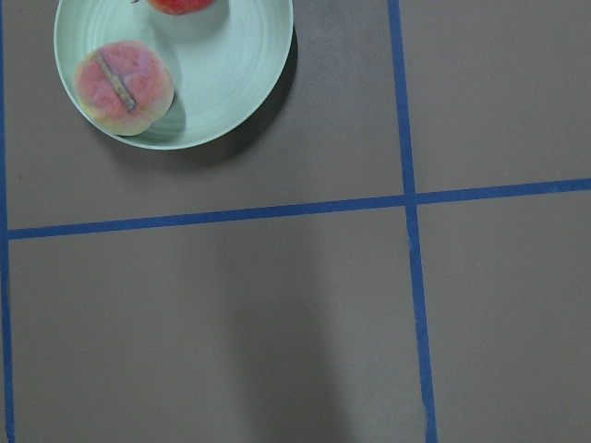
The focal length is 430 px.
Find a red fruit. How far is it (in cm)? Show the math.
Position in the image: (124, 87)
Edge pixels: (88, 114), (159, 58)
Size in the image = √((159 - 88)² + (114 - 58)²) = 90 px
Physical size ≈ 7.5 cm
Distance from the camera = focal length · physical size / size in the image = 430 · 7.5 / 90 = 35.8 cm
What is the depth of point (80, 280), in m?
0.422
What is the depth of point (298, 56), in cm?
40.4
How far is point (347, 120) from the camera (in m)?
0.398
